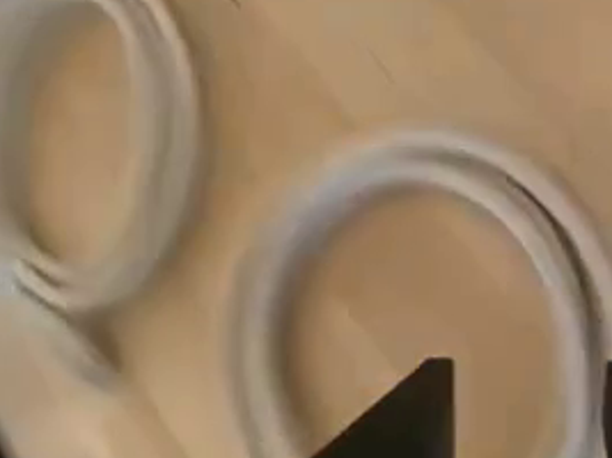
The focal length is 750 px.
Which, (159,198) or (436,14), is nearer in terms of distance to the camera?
(436,14)

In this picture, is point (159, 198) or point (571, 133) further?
point (159, 198)

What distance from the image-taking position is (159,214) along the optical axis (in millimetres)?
317

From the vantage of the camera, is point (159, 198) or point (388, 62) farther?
point (159, 198)

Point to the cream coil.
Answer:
[422,351]

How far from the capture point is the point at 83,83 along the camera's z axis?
35.2 cm

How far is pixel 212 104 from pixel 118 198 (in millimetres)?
64

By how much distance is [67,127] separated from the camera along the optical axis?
14.09 inches

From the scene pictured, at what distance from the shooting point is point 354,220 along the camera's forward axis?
0.846 feet

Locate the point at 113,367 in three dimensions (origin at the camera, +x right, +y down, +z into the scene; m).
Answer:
(-0.078, 0.058, 0.331)

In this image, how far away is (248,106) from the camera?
29.1cm

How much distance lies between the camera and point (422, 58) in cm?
24.3

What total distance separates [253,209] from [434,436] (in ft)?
0.697

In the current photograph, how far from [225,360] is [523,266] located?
0.126 metres

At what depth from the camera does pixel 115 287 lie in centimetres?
33.1

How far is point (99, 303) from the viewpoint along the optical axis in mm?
337

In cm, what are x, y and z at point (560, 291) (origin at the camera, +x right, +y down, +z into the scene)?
(7.4, 1.8, 20.7)

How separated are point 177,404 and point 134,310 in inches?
1.74
